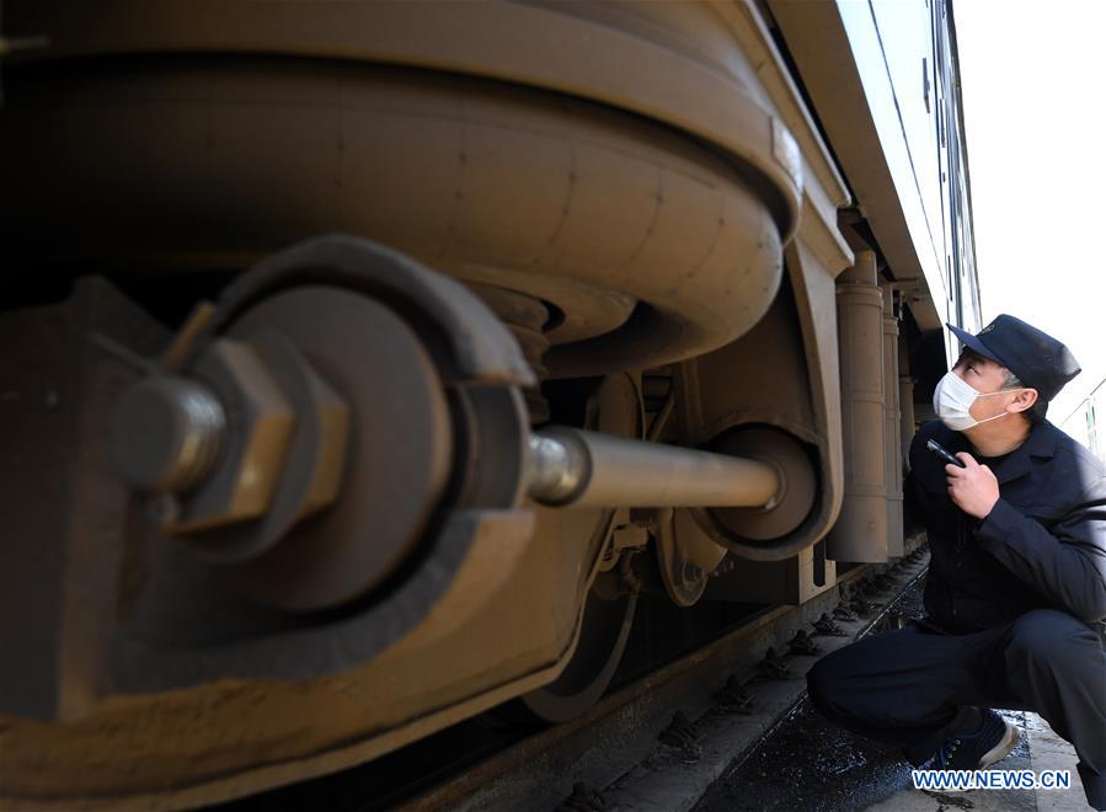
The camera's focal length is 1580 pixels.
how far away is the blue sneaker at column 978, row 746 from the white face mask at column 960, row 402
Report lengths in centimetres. They're about 61.1 centimetres apart.
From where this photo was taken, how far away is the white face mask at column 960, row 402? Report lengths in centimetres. The camera is 262.0 centimetres from the white face mask at column 960, row 402.
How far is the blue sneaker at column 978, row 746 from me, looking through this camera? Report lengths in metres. Its depth is about 2.742 metres.
